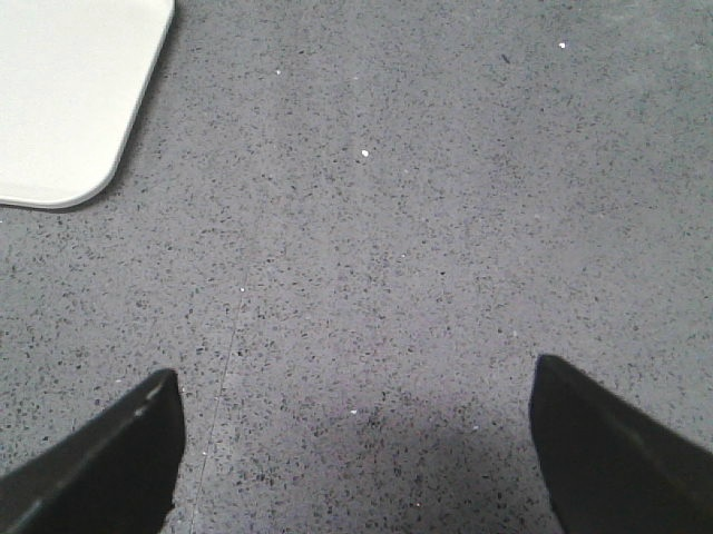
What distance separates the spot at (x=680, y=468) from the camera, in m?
It's 0.073 m away.
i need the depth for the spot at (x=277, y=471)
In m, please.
Approximately 0.277 m.
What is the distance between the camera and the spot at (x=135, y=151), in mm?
I'd estimate 366 mm.
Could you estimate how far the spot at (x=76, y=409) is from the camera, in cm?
About 28.4 cm.
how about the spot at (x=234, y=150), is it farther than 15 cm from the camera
yes
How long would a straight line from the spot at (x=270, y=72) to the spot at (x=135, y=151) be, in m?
0.116 m
